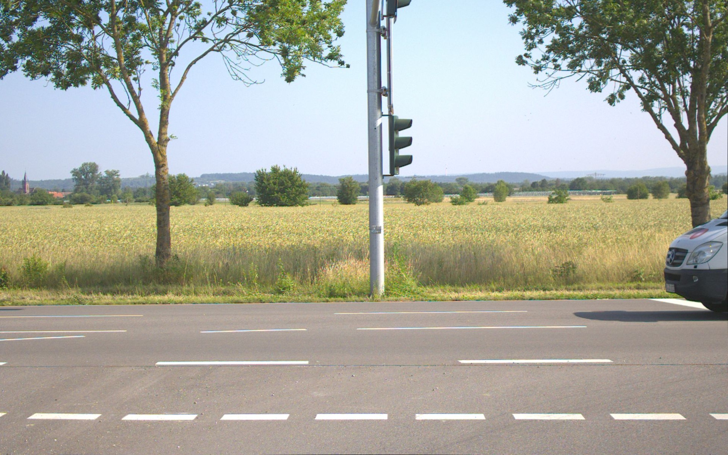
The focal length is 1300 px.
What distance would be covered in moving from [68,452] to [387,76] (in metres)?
17.6

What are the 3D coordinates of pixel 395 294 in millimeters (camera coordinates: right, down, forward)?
(644, 1362, 24947)

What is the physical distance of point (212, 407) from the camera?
32.8 ft

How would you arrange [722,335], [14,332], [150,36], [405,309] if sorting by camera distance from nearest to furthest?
[722,335], [14,332], [405,309], [150,36]

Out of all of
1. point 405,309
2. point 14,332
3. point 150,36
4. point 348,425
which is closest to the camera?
point 348,425

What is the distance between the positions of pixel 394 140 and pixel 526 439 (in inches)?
662

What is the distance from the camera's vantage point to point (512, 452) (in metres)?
8.00

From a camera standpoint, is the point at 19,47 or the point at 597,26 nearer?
the point at 19,47

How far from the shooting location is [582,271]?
3347 centimetres

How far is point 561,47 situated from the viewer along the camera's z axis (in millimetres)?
35506

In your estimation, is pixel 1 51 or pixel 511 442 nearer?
pixel 511 442

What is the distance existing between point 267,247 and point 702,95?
529 inches

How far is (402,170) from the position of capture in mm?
24984

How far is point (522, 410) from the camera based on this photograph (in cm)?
975

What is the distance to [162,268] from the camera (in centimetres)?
3391

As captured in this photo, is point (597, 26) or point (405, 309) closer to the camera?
point (405, 309)

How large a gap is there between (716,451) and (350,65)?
27.3 metres

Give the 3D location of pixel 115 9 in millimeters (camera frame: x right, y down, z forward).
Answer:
(-7020, -6047, 37040)

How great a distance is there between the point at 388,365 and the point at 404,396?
2.27 m

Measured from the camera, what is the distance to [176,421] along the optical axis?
9.30 m

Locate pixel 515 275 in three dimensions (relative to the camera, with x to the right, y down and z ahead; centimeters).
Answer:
(395, 134, 3345)

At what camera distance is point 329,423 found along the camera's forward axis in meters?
9.20

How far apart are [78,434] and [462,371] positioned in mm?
4468
